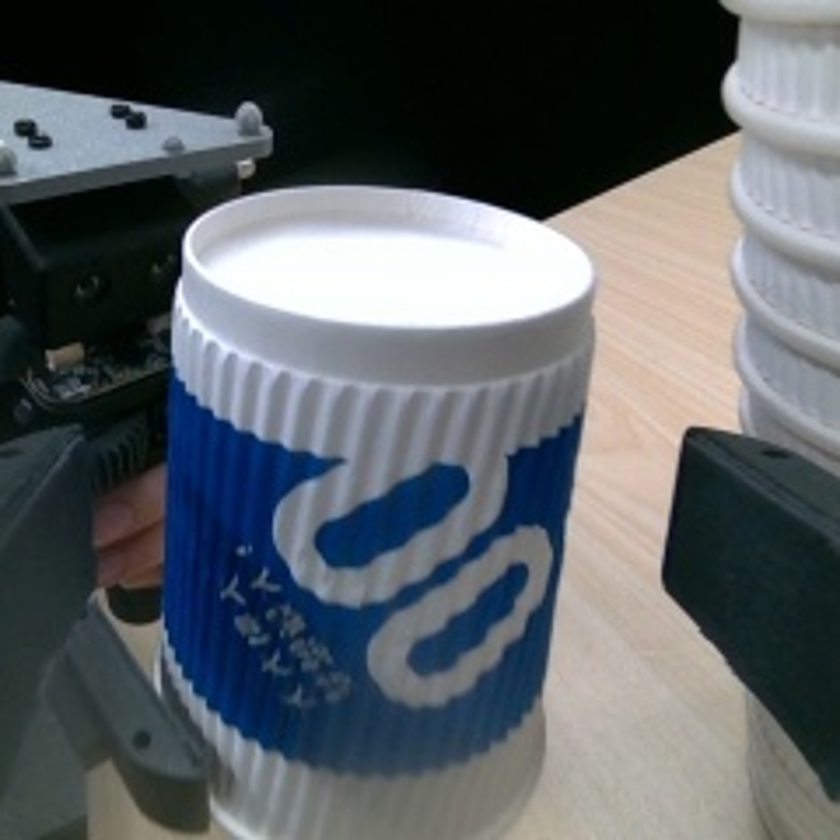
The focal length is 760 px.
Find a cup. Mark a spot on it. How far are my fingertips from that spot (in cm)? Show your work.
Where the fingertips would meet: pixel (370, 463), depth ~ 11.2 cm
Cup: pixel (376, 509), depth ~ 8.8 cm
Ahead = object depth - fingertip depth = 8.8 - 11.2 = -2.4 cm
Right of the fingertips ~ -0.1 cm
Down from the fingertips ~ 0.4 cm
Distance = sqrt(ahead**2 + right**2 + down**2) = sqrt((-2.4)**2 + (-0.1)**2 + 0.4**2) = 2.4 cm
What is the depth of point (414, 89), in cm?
111.1
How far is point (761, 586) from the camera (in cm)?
8.0
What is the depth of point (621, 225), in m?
0.481
